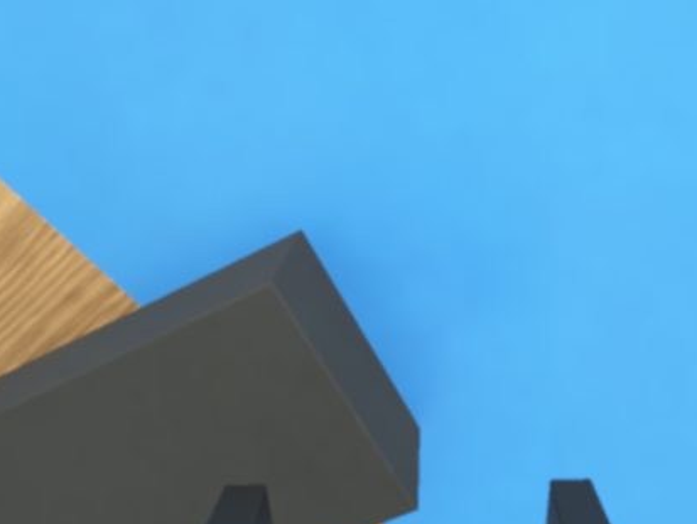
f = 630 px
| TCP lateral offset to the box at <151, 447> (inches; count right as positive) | -2.7 |
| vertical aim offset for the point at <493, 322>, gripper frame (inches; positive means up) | +0.8 |
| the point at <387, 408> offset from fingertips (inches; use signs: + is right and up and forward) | (-0.3, +0.0, +1.6) |
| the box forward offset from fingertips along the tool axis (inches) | 0.7 |
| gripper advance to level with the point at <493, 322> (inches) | 2.3 |
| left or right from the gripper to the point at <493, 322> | right |
